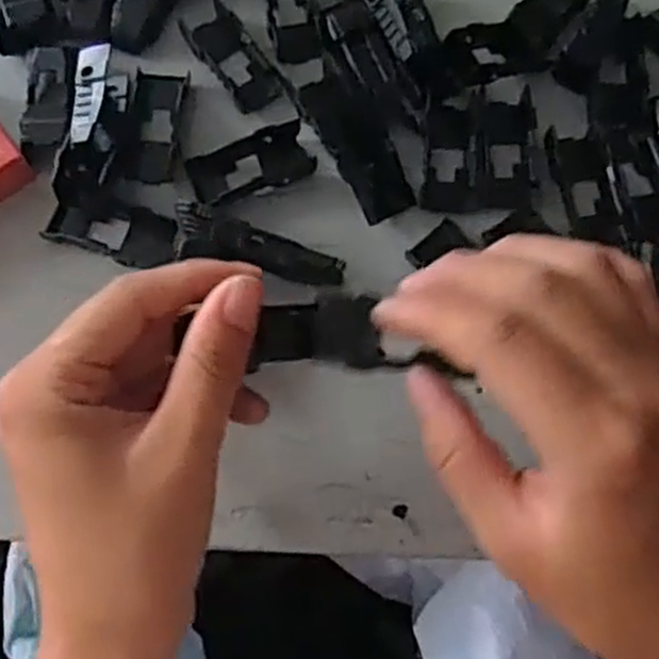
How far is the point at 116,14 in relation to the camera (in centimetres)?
35.7

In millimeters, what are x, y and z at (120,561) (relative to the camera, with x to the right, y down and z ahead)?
(-54, 59, 217)

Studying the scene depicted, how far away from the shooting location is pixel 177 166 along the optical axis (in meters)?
0.348

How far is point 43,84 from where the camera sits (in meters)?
0.346

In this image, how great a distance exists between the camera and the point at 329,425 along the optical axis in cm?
32.7

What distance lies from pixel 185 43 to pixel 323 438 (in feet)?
0.608

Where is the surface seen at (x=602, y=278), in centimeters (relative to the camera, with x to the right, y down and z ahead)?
(7.7, -1.5, 23.7)

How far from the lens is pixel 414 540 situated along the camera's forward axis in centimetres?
31.8

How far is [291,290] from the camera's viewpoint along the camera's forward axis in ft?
1.109

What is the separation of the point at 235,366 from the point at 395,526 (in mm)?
114

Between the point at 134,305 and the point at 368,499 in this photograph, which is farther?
the point at 368,499

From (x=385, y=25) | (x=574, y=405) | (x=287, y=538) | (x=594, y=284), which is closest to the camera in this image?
(x=574, y=405)

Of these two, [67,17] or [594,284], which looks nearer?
[594,284]

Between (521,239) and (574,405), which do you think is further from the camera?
(521,239)

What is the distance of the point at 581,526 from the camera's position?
0.222m

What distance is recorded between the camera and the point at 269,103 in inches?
14.16

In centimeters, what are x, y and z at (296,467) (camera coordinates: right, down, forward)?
(-1.3, 5.2, 32.2)

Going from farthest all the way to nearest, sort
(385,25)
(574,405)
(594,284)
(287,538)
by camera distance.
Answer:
(385,25) > (287,538) > (594,284) > (574,405)

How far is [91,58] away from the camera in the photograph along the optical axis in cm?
33.8

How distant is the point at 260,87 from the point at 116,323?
0.168 m

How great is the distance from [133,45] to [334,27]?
0.091 m

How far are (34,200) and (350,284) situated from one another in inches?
5.47

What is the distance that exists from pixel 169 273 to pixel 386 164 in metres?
0.138
